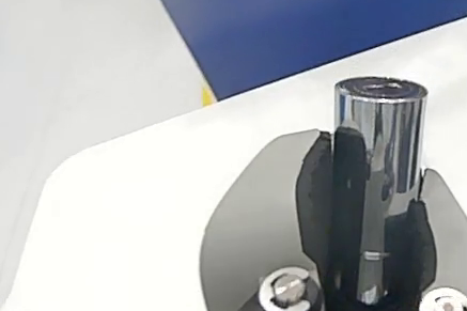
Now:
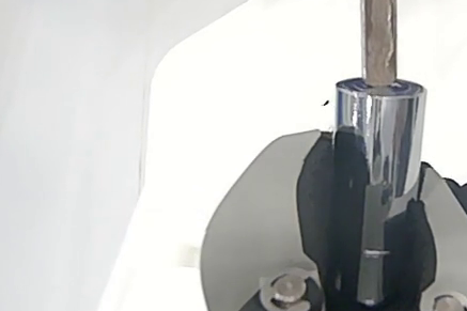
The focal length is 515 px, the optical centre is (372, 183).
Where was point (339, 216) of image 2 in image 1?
moved
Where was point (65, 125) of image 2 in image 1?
out of view
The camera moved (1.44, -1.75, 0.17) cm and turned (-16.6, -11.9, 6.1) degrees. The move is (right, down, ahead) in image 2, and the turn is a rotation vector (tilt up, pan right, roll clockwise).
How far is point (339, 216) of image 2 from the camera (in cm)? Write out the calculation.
Match in image 1: it moved, so can't triangulate
Depth by eye ≈ 11.1 cm
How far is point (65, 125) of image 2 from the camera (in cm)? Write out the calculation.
Match in image 1: out of view, so can't triangulate
Depth by eye ≈ 191.0 cm
